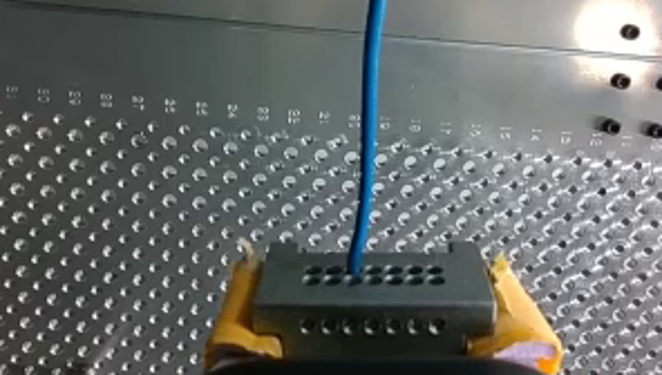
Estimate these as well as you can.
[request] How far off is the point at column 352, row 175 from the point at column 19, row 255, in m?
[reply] Approximately 0.236 meters.
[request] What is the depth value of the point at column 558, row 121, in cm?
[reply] Approximately 43.4 centimeters.
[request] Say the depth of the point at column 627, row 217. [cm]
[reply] Approximately 45.2 centimeters.
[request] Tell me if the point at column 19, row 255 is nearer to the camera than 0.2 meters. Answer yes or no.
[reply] No.
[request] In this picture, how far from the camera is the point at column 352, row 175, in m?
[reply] Approximately 0.451 meters.
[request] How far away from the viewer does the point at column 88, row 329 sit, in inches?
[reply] Approximately 19.4 inches.
